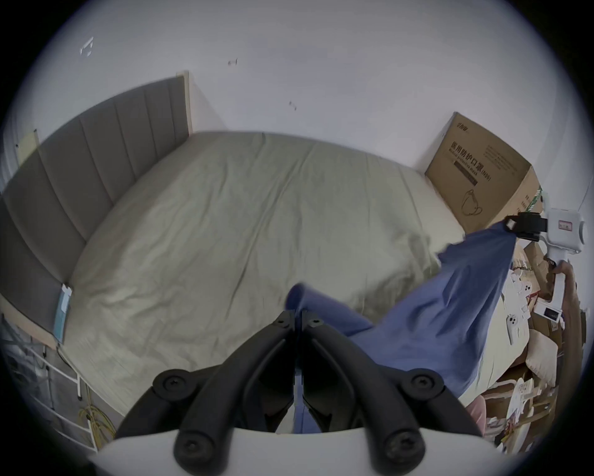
Query: the depth at the spot at pixel (157, 182) (mm)? Digits only.
Result: 472
Query: Let me know how far beyond the spot at pixel (283, 157) the spot at pixel (387, 137) sits along the viewing direction. (in mm) Digits only.
Result: 163
Query: distance camera the spot at pixel (170, 208)
(in mm) Digits only.
Result: 405
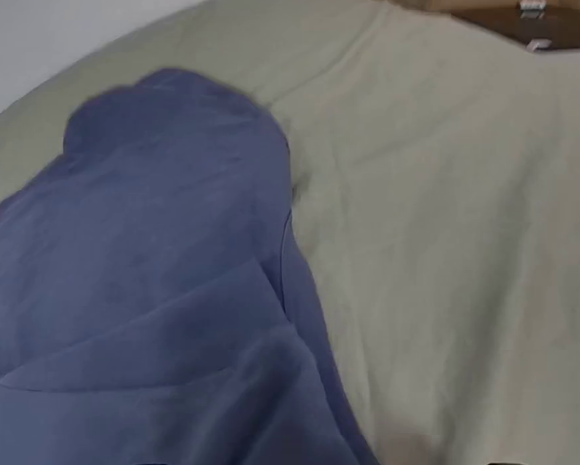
Query: the depth at the spot at pixel (310, 184) (mm)? Digits only.
Result: 243
Query: Let me know how far beyond the spot at pixel (521, 183) the spot at pixel (90, 144) sits along the viewing direction. (in mm) Digits only.
Result: 177
Query: distance camera the spot at pixel (521, 341)
(in mm) Digits only.
Result: 140
